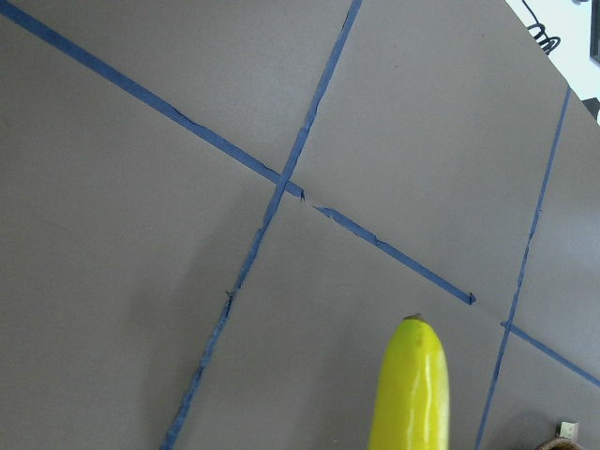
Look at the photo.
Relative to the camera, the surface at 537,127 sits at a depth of 634 mm.
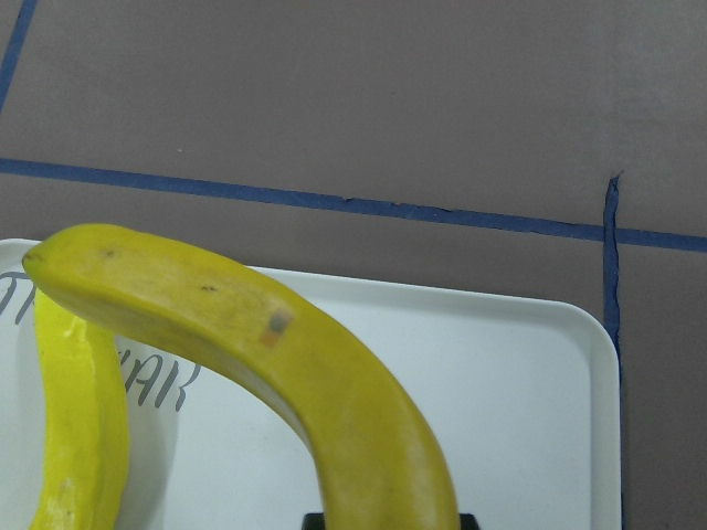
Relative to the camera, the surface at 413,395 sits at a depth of 290 mm.
